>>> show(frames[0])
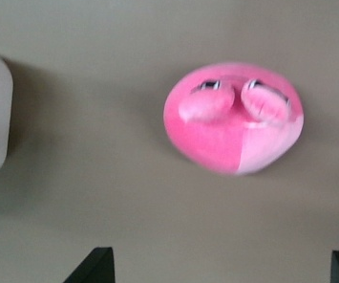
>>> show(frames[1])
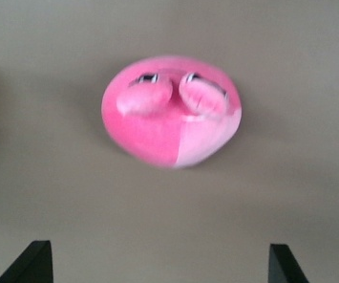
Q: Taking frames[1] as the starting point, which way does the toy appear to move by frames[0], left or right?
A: Right
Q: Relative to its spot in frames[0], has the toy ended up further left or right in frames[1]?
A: Left
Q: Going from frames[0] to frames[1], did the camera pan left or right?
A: Right
